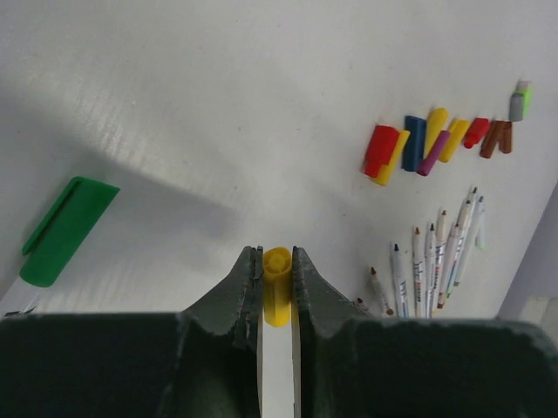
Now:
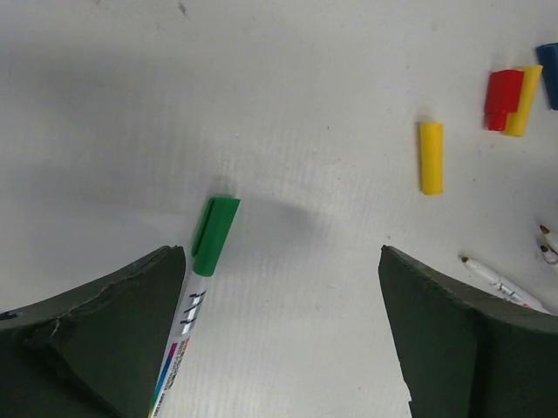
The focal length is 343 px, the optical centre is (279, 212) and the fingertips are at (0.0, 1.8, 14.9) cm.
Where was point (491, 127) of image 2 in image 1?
[366, 172]
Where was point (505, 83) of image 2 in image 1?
[385, 137]
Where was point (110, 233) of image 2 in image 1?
out of view
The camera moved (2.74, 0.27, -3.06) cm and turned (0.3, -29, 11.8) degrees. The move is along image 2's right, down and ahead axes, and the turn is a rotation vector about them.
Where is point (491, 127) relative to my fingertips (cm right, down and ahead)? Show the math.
In image 1: (366, 172)
Lens distortion: small
With the camera's turn undone = (366, 172) rotated by (-0.3, 29, -11.8) degrees = (584, 117)
Shift in x = 584 - 491 = 93 px
Pixels from centre = 584 - 279 = 305 px
Depth = (focal length * move right - pixels from centre * move ahead) / shift = (343 * 2.74 - 305 * (-3.06)) / 93 = (939.82 - (-933.3)) / 93 = 1873.12 / 93 = 20.1 cm
Right of the camera ≈ 12.6 cm
Down from the camera ≈ -5.1 cm
From the fingertips = (right, down, depth) - fingertips = (12.6, -5.1, 20.1) - (0.0, 1.8, 14.9) = (12.6, -6.9, 5.2) cm
Between the fingers? no
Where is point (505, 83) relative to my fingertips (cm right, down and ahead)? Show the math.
In image 1: (385, 137)
Lens distortion: small
With the camera's turn undone = (385, 137) rotated by (-0.3, 29, -11.8) degrees = (606, 63)
Shift in x = 606 - 505 = 101 px
Pixels from centre = 606 - 279 = 327 px
Depth = (focal length * move right - pixels from centre * move ahead) / shift = (343 * 2.74 - 327 * (-3.06)) / 101 = (939.82 - (-1000.62)) / 101 = 1940.44 / 101 = 19.2 cm
Right of the camera ≈ 12.8 cm
Down from the camera ≈ -7.4 cm
From the fingertips = (right, down, depth) - fingertips = (12.8, -7.4, 19.2) - (0.0, 1.8, 14.9) = (12.8, -9.2, 4.3) cm
Between the fingers? no
